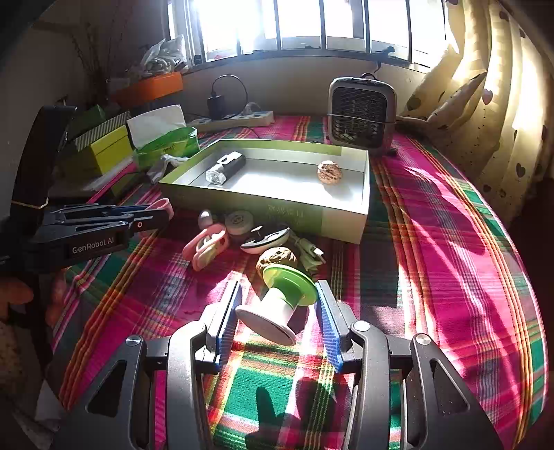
Query: Which sits further from the lens, the surface at [179, 146] or the surface at [196, 357]?
Result: the surface at [179, 146]
Query: What is the true 3D distance from the surface at [353, 323] to the surface at [179, 146]? Round it.
Result: 0.41 meters
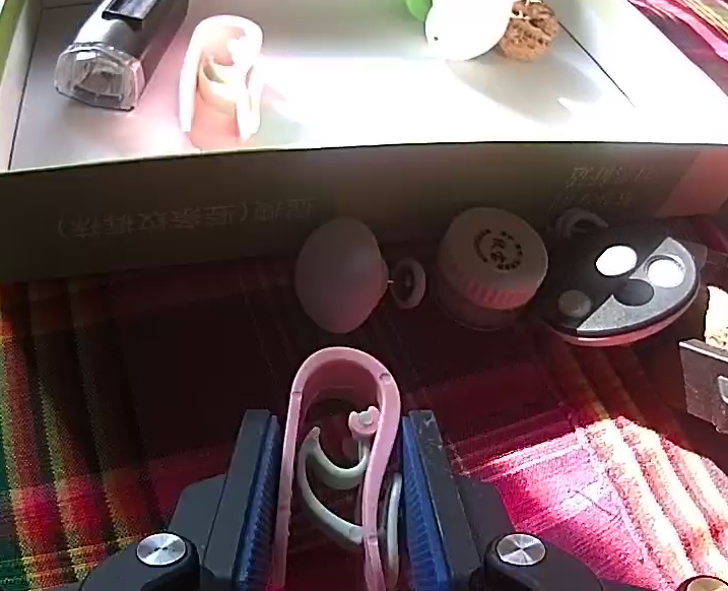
Query: Which sits further from the lens, the surface at [412, 437] or the surface at [283, 174]?
Result: the surface at [283, 174]
Query: What is the true 3D distance from the surface at [669, 61] to the surface at [412, 437]? Round it.
Result: 0.19 meters
